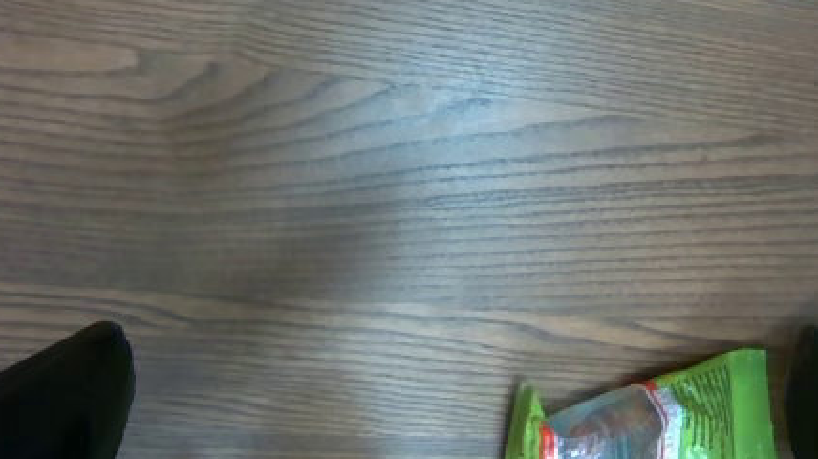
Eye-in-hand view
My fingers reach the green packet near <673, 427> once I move 5.0 inches to the right, 9.0 inches down and 6.8 inches forward.
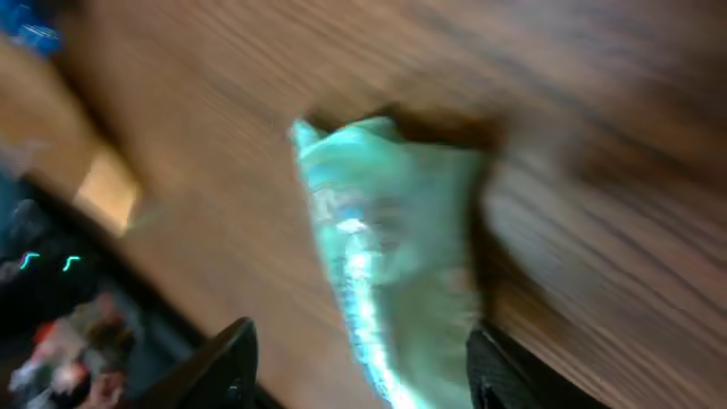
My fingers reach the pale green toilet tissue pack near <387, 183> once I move 0.3 inches to the right, 1.2 inches up and 1.2 inches forward.
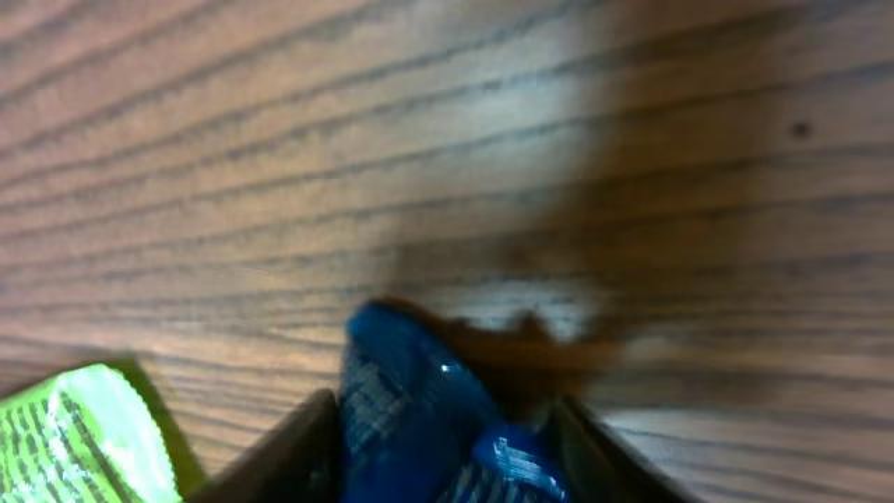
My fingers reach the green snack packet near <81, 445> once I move 4.6 inches to the left, 1.8 inches down and 1.3 inches forward.
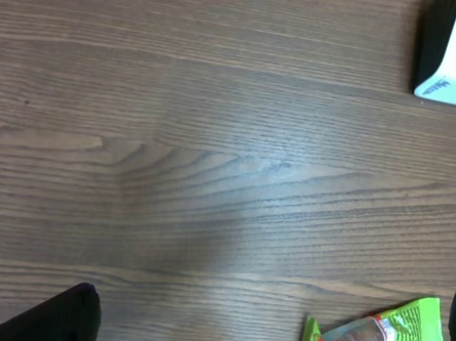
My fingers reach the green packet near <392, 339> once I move 5.1 inches to the right, 9.0 inches down and 6.8 inches forward.
